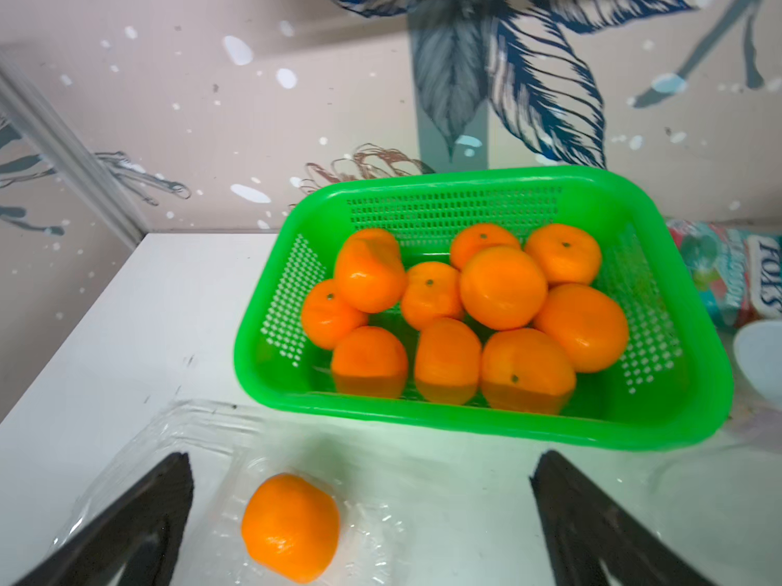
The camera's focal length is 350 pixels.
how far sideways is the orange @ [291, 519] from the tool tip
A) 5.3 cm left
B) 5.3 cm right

A

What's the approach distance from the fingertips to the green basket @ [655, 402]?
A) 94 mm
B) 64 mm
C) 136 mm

C

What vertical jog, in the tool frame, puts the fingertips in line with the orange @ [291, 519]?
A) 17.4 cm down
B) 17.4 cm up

A

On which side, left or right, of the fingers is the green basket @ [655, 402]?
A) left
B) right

B

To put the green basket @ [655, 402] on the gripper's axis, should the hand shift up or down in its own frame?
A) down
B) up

A

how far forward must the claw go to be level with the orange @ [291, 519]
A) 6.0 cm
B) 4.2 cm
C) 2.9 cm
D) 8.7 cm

D

